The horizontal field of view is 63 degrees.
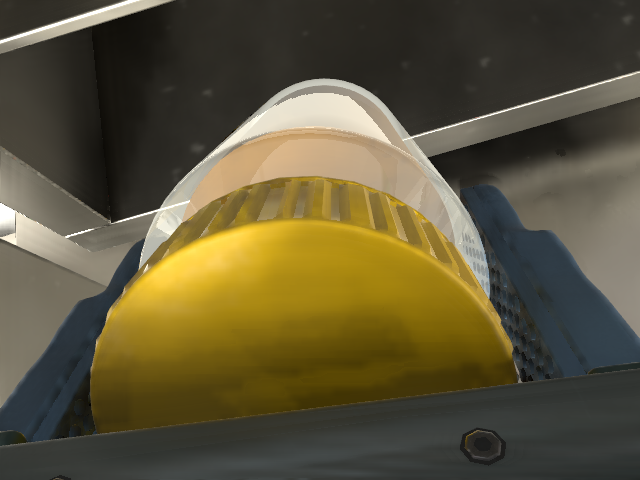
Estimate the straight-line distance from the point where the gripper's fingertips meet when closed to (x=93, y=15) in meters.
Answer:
0.157

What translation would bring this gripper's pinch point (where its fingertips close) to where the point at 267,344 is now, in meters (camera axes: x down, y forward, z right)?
(0.016, -0.072, -0.007)

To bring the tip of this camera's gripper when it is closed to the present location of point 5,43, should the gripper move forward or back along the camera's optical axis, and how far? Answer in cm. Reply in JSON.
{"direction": "forward", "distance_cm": 7.7}

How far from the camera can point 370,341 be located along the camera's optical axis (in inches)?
3.15

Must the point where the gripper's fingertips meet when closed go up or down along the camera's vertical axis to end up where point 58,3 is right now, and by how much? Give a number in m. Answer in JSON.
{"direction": "up", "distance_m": 0.105}

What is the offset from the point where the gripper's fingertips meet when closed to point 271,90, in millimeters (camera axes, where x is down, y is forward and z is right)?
(-104, 206, -32)

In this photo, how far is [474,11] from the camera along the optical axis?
0.356 metres

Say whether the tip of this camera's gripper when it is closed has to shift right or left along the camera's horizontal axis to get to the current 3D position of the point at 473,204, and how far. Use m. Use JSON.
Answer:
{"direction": "right", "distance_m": 0.041}

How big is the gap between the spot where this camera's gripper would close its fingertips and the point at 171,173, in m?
0.224

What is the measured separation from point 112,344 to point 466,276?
0.186 feet

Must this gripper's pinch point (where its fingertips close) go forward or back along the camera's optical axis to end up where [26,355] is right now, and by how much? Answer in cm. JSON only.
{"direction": "forward", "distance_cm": 11.2}

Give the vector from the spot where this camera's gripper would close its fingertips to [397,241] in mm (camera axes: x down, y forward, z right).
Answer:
(0, -78, 13)

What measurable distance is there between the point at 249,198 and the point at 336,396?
0.035m

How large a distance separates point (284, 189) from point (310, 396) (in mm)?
35

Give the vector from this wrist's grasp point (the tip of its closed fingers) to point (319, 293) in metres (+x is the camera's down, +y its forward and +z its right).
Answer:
(0.007, -0.075, 0.001)

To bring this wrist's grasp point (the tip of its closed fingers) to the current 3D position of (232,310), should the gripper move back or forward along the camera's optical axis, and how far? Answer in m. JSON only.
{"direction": "back", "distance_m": 0.074}

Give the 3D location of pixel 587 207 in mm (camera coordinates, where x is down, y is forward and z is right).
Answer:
(-24, 376, 194)

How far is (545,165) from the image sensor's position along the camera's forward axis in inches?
15.40

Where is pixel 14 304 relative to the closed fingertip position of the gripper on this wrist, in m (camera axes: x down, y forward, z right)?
(0.031, 0.102, -0.148)

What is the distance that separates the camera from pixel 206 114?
1.182 ft
